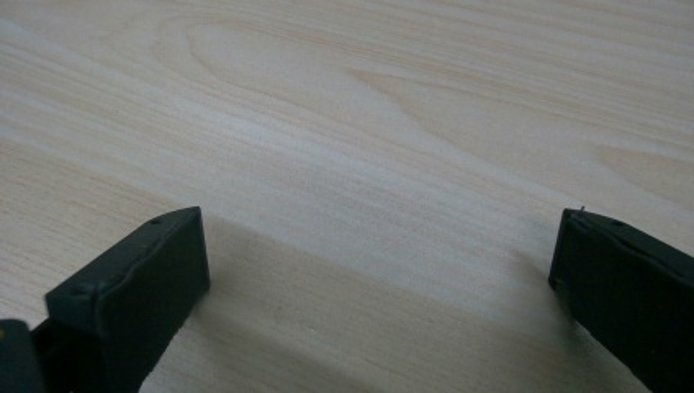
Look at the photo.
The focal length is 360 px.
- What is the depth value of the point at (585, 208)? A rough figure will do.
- 11 centimetres
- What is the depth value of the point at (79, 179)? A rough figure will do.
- 11 centimetres
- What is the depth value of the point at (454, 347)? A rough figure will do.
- 9 centimetres
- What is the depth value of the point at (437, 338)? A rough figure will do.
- 9 centimetres
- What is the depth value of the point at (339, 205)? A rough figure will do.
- 11 centimetres
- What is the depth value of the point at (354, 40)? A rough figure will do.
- 14 centimetres
